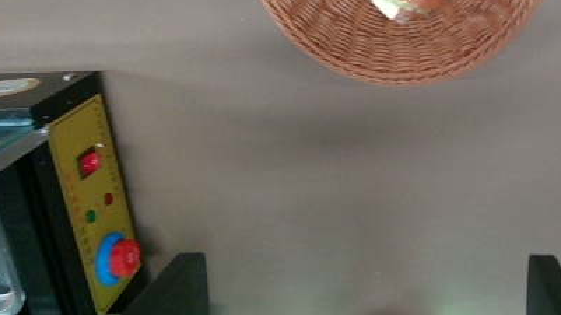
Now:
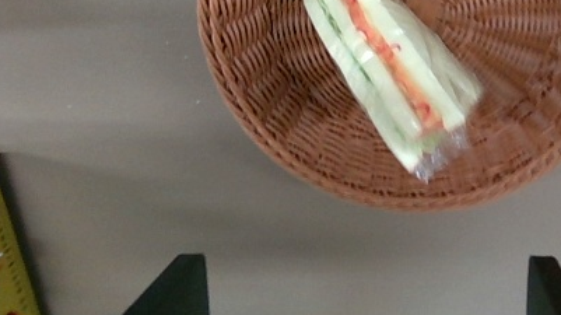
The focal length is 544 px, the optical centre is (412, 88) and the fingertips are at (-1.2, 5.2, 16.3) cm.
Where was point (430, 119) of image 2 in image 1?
out of view
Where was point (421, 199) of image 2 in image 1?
[411, 74]
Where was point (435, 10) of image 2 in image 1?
out of view
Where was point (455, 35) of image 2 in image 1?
out of view
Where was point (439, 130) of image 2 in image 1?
out of view
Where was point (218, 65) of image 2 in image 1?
out of view
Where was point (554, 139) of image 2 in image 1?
[506, 18]
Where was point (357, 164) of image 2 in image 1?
[361, 52]
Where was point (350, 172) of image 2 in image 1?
[356, 57]
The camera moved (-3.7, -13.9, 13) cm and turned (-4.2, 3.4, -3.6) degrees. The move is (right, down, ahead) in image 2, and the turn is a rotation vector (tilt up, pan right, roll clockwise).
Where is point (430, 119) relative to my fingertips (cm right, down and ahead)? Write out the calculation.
Same point in image 1: out of view, so can't triangulate
Depth: about 31.0 cm
Right of the camera = (x - centre x) * depth / focal length = (430 - 412) * 31.0 / 544 = 1.0 cm
Down from the camera = (y - centre y) * depth / focal length = (119 - 88) * 31.0 / 544 = 1.8 cm
Offset = (right, down, depth) - fingertips = (1.0, 1.8, 31.0) - (-1.2, 5.2, 16.3) = (2.2, -3.4, 14.7) cm
Is that point where the fingertips would close? no
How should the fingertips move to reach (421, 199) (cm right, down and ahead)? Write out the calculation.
Same point in image 1: (411, 74)
Lens distortion: small
Without the rotation = (411, 74) rotated by (4.2, -3.4, 3.6) degrees = (381, 33)
Disparity in y = 33 - 199 = -166 px
Pixels from centre = 33 - 88 = -55 px
Depth = (focal length * move down - pixels from centre * move ahead) / disparity = (544 * (-13.9) - (-55) * 13) / (-166) = (-7561.6 - (-715)) / (-166) = -6846.6 / (-166) = 41.2 cm
Right of the camera = (x - centre x) * depth / focal length = (421 - 412) * 41.2 / 544 = 0.7 cm
Down from the camera = (y - centre y) * depth / focal length = (199 - 88) * 41.2 / 544 = 8.4 cm
Offset = (right, down, depth) - fingertips = (0.7, 8.4, 41.2) - (-1.2, 5.2, 16.3) = (1.9, 3.2, 24.9) cm
Is that point where the fingertips would close? no
